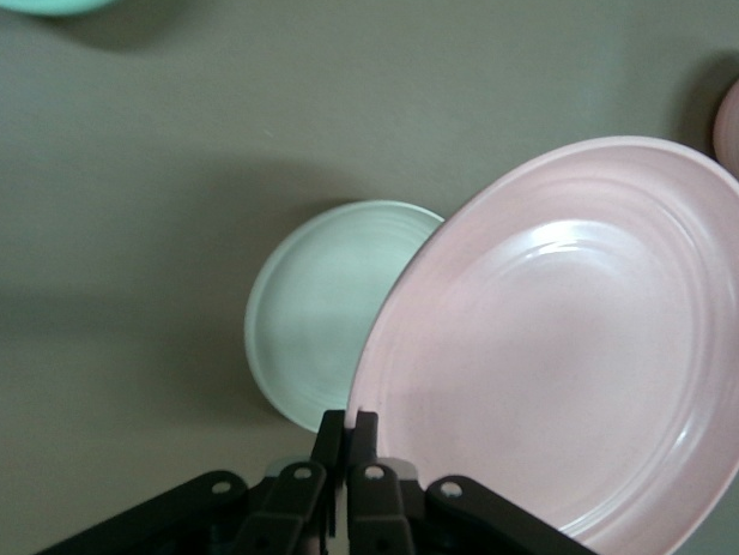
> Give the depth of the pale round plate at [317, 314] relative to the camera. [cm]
34.8
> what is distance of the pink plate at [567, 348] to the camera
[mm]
189
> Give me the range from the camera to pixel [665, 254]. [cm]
18.2
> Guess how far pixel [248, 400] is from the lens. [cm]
37.3
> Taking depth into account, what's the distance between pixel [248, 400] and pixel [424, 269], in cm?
26.6
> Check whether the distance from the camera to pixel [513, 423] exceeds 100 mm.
yes
